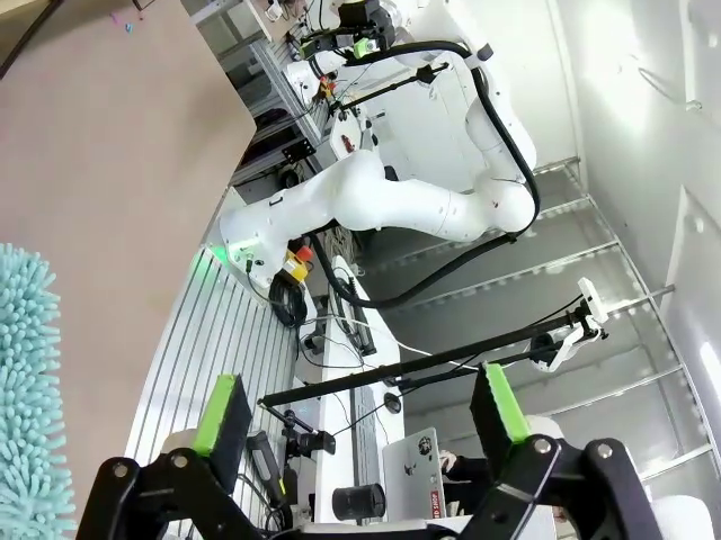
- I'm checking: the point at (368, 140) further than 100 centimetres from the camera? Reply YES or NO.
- YES
